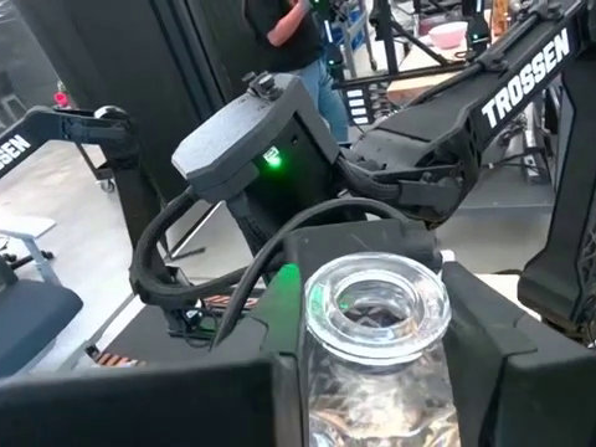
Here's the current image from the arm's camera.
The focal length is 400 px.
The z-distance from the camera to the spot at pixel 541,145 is 186.3 centimetres.
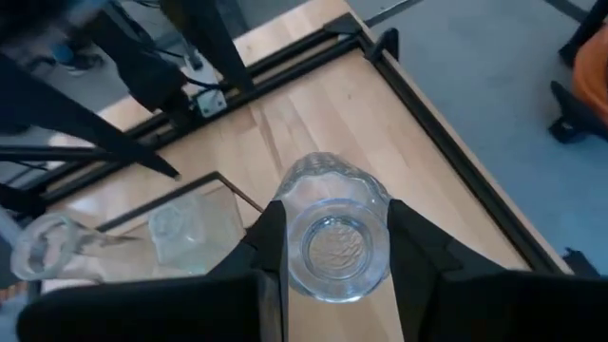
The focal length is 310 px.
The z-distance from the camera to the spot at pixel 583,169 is 115.3 centimetres.
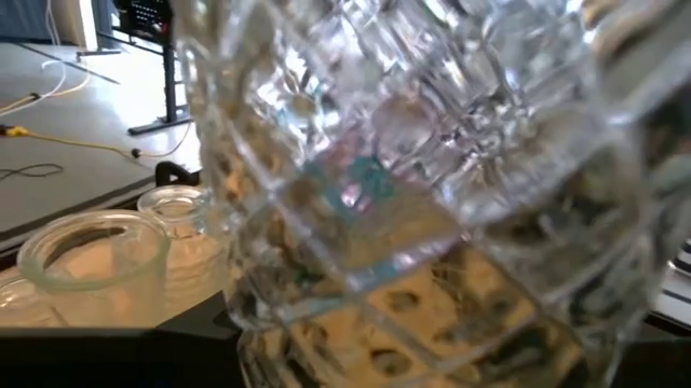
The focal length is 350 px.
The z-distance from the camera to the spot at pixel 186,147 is 269.1 centimetres.
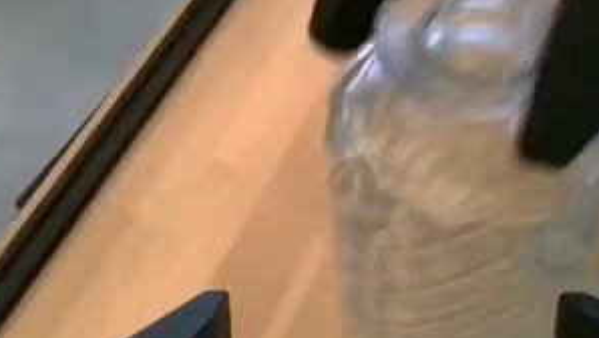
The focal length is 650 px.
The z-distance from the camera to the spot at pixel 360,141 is 8.7 centimetres.
